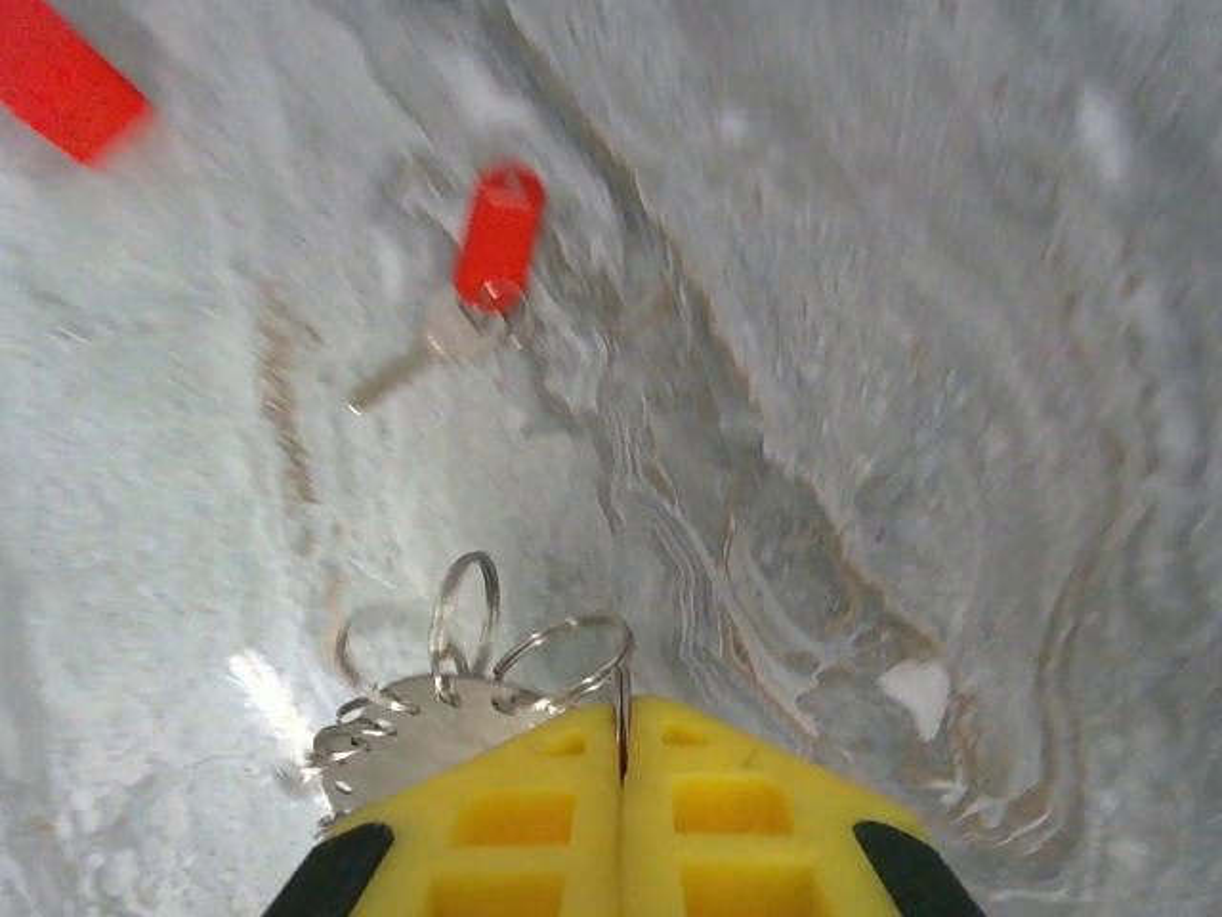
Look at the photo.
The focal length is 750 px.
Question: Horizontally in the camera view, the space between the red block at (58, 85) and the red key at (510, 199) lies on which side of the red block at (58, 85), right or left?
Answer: right

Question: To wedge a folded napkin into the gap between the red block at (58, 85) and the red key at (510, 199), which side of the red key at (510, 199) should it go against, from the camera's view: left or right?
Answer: left

